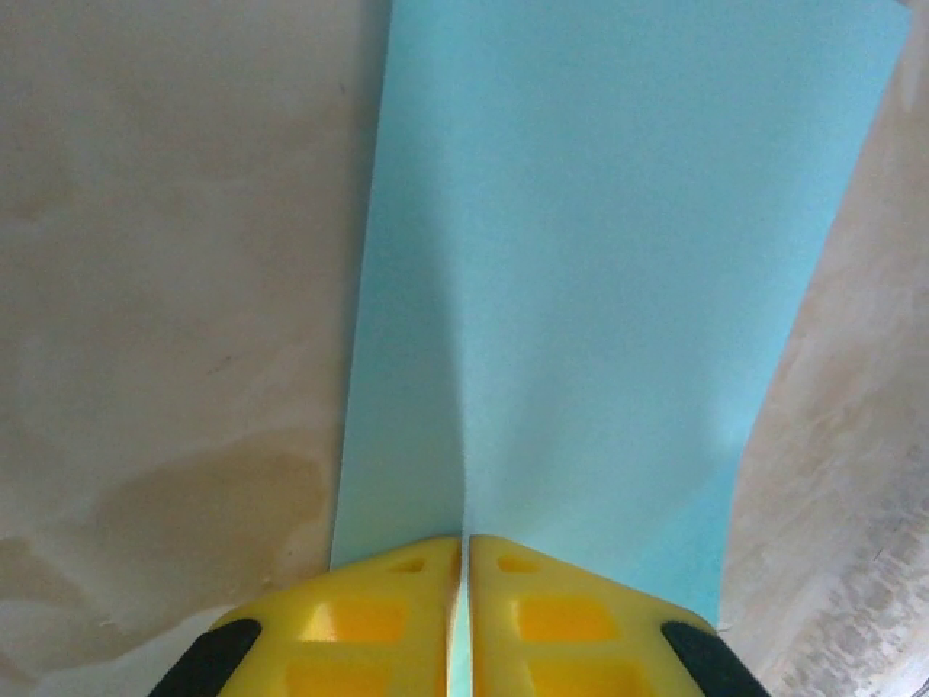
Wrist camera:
the paper at column 610, row 262 sideways correction = 0.022 meters right.
Own-frame vertical end effector shift toward the paper at column 610, row 262 = Up.
jaw tips to the paper at column 610, row 262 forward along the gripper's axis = 0.014 meters.
